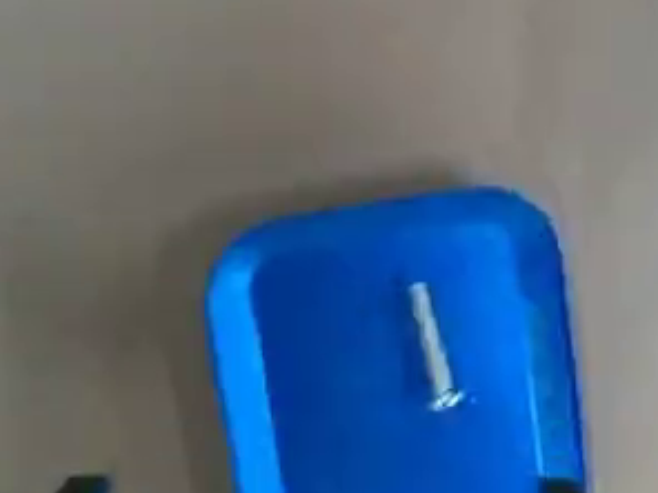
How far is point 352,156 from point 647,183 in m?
0.080

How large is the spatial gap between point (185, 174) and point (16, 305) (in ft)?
0.178

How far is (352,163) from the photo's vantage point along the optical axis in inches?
8.73

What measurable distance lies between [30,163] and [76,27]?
0.116 feet

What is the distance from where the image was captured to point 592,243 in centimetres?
23.0

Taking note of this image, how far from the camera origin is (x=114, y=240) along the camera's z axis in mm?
221

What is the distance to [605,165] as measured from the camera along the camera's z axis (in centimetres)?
22.6

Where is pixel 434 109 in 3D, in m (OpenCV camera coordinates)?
(0.027, -0.035, 0.220)

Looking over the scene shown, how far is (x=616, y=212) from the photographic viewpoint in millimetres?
229

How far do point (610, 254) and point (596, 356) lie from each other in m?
0.029

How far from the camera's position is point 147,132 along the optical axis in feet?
0.711

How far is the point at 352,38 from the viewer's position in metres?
0.216

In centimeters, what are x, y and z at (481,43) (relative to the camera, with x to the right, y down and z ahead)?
(3.9, -5.2, 21.8)

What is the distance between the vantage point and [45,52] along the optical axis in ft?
0.695

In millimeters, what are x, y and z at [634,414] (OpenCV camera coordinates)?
(86, 47, 240)

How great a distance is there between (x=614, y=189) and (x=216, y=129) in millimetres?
106

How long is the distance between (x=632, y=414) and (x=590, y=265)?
0.046 metres

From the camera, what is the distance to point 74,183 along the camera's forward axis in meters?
0.218
